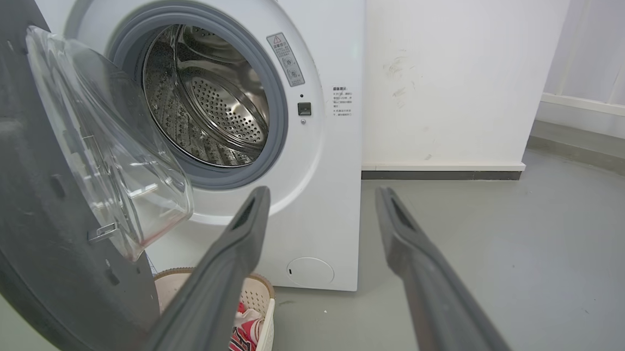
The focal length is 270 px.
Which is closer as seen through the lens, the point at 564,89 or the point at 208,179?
the point at 208,179

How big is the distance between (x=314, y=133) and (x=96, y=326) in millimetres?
380

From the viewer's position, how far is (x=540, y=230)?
83.3 centimetres

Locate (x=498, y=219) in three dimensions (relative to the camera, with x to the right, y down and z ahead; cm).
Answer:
(63.4, 15.1, 88.9)

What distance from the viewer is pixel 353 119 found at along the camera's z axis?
1.449 feet

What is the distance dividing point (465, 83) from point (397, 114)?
0.257 meters

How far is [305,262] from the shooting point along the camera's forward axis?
0.627 metres

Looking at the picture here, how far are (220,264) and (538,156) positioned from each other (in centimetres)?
162.6

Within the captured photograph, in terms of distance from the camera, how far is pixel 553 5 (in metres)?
0.813

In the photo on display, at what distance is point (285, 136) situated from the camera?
49.7 centimetres

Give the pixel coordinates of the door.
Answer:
(20, 204)

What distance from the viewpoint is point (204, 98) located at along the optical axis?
0.876 meters

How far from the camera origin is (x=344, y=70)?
406 mm

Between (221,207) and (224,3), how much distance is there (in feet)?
1.270

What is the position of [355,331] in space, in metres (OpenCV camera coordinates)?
(0.098, 0.358, 0.602)

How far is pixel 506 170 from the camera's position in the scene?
1.066m

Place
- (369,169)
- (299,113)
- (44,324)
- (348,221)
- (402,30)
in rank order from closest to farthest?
(44,324) → (299,113) → (348,221) → (402,30) → (369,169)

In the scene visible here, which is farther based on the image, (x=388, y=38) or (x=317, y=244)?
(x=388, y=38)
